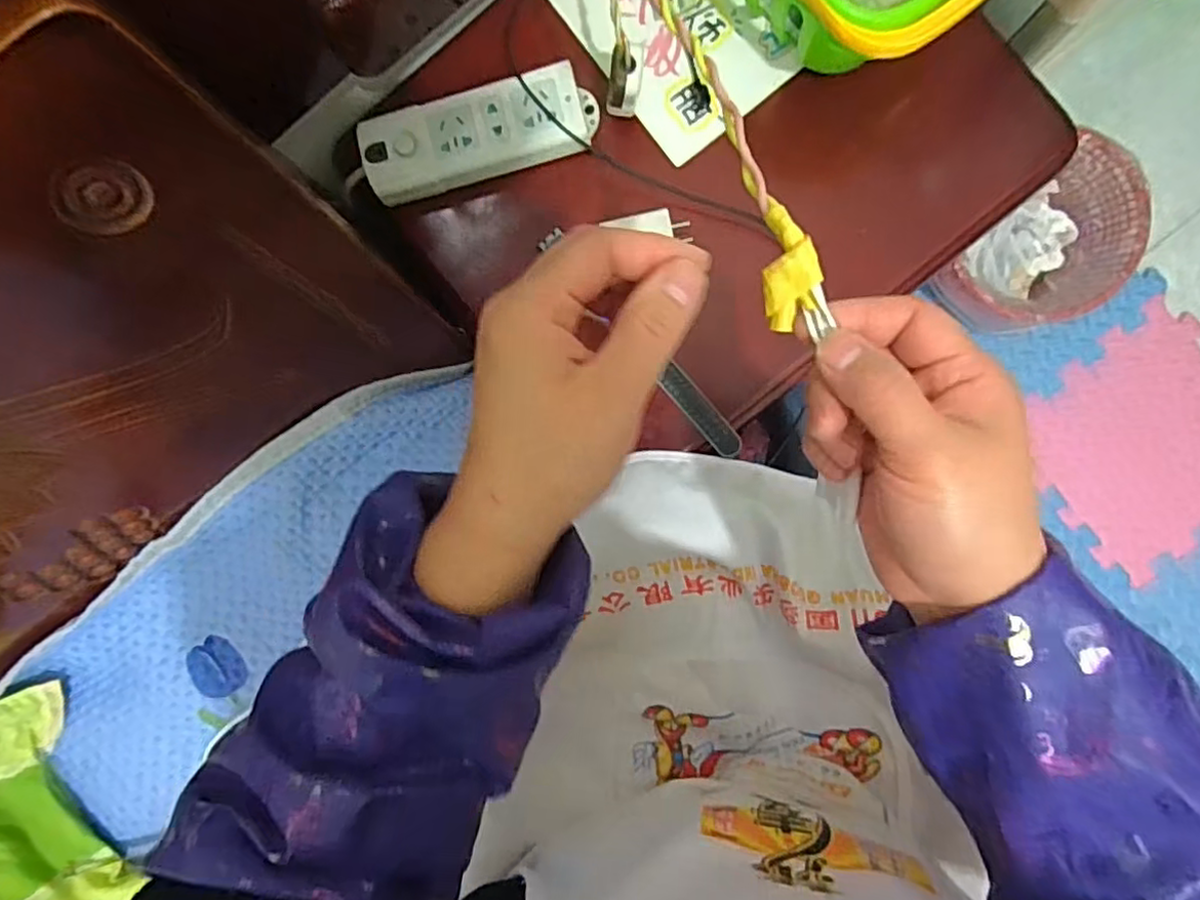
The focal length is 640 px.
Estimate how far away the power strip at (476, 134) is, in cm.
48.7
